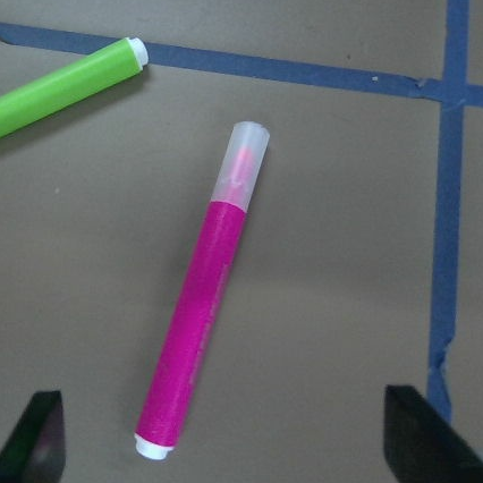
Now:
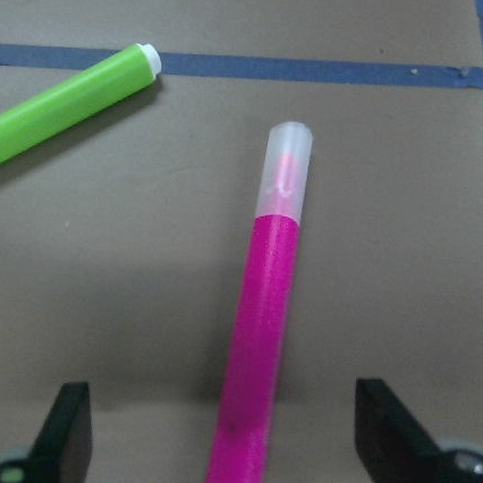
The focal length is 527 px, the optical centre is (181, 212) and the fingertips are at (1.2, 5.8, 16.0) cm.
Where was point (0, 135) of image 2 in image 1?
[6, 113]
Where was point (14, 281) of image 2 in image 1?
[11, 234]
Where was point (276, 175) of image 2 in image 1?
[231, 167]
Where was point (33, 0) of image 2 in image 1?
out of view
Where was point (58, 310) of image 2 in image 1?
[44, 260]
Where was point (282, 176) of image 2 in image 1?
[237, 169]
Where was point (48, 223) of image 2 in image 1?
[42, 189]
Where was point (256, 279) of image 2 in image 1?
[202, 255]
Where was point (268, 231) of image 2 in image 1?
[216, 216]
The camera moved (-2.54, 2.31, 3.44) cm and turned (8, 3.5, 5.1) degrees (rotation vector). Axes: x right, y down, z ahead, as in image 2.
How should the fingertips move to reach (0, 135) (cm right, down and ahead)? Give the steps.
Same point in image 1: (6, 113)
Lens distortion: small
With the camera's turn undone = (6, 113) rotated by (-8, -3.5, -5.1) degrees = (-33, 204)
Parallax in y = 204 - 135 = 69 px
Pixels from centre = 204 - 212 = -8 px
Depth = (focal length * move down - pixels from centre * move ahead) / parallax = (527 * 2.31 - (-8) * 3.44) / 69 = (1217.37 - (-27.52)) / 69 = 1244.89 / 69 = 18.0 cm
Right of the camera = (x - centre x) * depth / focal length = (0 - 181) * 18.0 / 527 = -6.2 cm
Down from the camera = (y - centre y) * depth / focal length = (135 - 212) * 18.0 / 527 = -2.6 cm
From the fingertips = (right, down, depth) - fingertips = (-6.2, -2.6, 18.0) - (1.2, 5.8, 16.0) = (-7.4, -8.4, 2.0) cm
If I closed now, would that point be between the fingertips? no
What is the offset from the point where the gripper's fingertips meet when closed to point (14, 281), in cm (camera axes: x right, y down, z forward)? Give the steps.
Same point in image 1: (11, 234)
Lens distortion: small
With the camera's turn undone = (11, 234) rotated by (-8, -3.5, -5.1) degrees = (-23, 327)
Parallax in y = 327 - 281 = 46 px
Pixels from centre = 327 - 212 = 115 px
Depth = (focal length * move down - pixels from centre * move ahead) / parallax = (527 * 2.31 - 115 * 3.44) / 46 = (1217.37 - 395.6) / 46 = 821.77 / 46 = 17.9 cm
Right of the camera = (x - centre x) * depth / focal length = (14 - 181) * 17.9 / 527 = -5.7 cm
Down from the camera = (y - centre y) * depth / focal length = (281 - 212) * 17.9 / 527 = 2.3 cm
From the fingertips = (right, down, depth) - fingertips = (-5.7, 2.3, 17.9) - (1.2, 5.8, 16.0) = (-6.9, -3.5, 1.9) cm
If I closed now, would that point be between the fingertips? no
